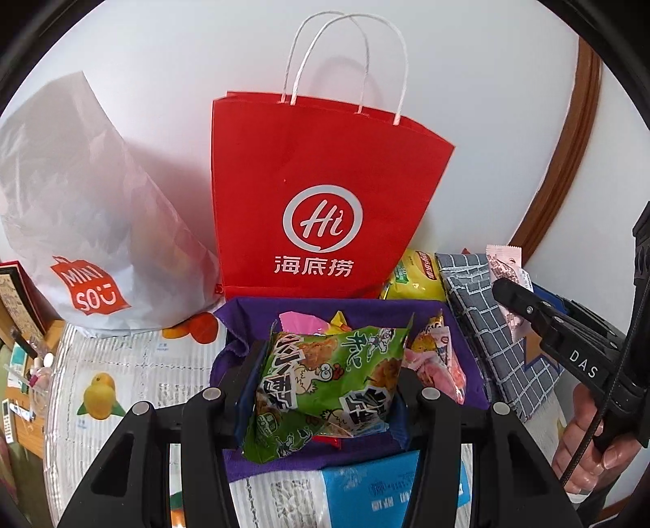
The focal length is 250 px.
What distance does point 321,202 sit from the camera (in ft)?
0.781

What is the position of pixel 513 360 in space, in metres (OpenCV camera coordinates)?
(0.344, 0.139, 0.331)

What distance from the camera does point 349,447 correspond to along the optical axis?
0.740 feet

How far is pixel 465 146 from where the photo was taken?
32.9 centimetres

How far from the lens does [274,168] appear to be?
0.203 metres

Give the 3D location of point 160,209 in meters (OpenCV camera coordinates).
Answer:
(-0.173, -0.078, 0.222)

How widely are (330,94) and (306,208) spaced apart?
0.168m

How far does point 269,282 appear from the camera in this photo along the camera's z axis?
1.017ft

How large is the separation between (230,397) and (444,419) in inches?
2.70

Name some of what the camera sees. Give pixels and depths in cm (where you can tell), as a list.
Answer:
- white Miniso plastic bag [85,227]
- red paper Haidilao bag [320,195]: 23.2 cm
- purple fabric bin [466,361]: 30.6 cm
- green snack packet [326,381]: 8.5 cm

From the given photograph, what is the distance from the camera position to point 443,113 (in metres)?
0.285

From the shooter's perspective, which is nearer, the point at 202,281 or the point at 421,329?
the point at 202,281

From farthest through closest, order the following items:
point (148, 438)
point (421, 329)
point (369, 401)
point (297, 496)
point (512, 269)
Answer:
point (421, 329), point (297, 496), point (512, 269), point (369, 401), point (148, 438)

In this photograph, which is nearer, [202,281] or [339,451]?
[339,451]

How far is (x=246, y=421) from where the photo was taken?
7.3cm

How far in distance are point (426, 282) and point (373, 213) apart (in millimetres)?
207

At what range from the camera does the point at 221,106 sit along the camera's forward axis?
149mm

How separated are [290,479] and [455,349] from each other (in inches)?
11.29
